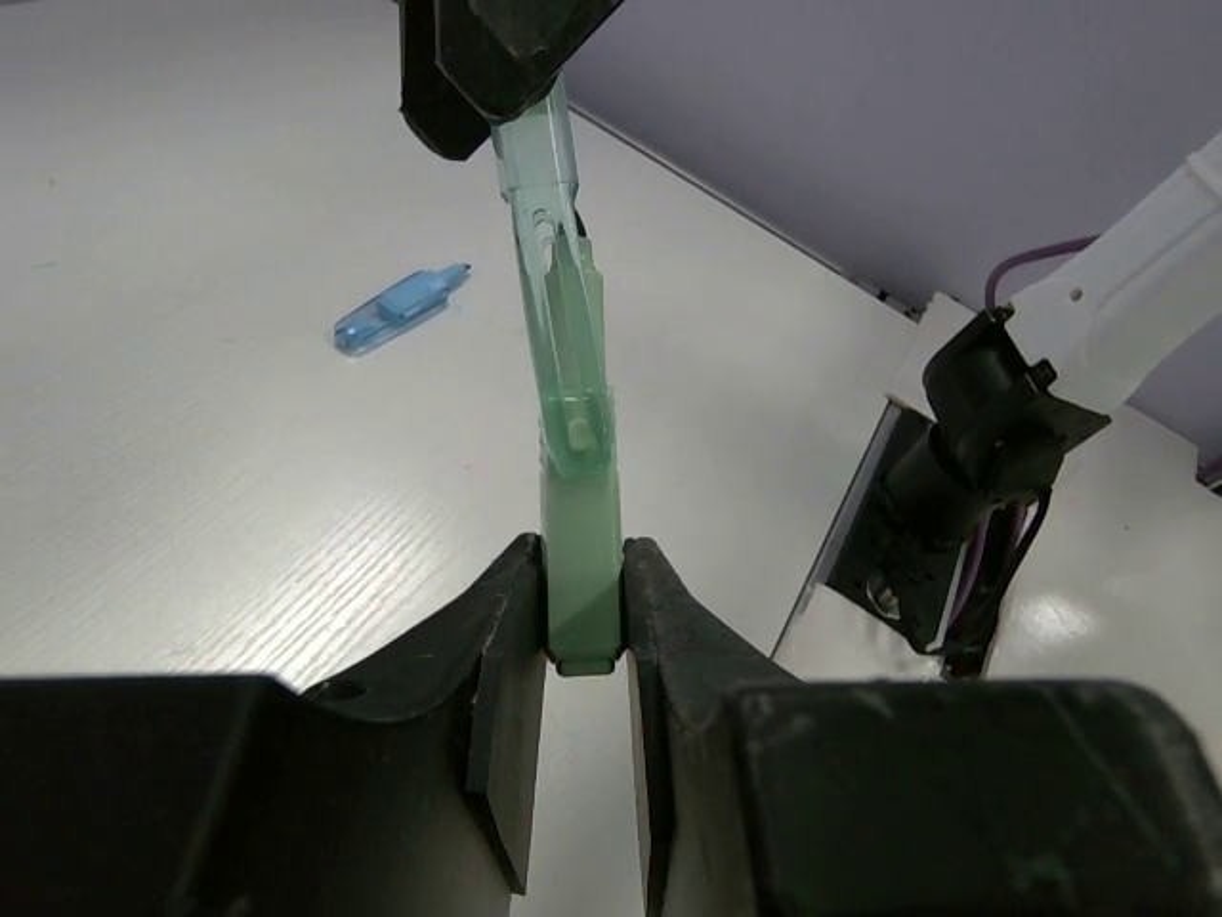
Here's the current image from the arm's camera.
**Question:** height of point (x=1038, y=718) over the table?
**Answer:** Its height is 30.7 centimeters.

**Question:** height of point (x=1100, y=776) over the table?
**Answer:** It's 30.6 centimeters up.

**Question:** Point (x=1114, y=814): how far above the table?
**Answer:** Its height is 30.6 centimeters.

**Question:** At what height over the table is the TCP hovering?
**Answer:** The tips are 21.1 centimeters up.

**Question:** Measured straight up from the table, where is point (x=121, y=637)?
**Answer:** Its height is 0.0 centimeters.

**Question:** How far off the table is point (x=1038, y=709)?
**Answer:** It's 30.6 centimeters up.

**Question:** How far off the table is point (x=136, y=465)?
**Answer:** It's 0.0 centimeters up.

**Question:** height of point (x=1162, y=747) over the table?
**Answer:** It's 30.7 centimeters up.

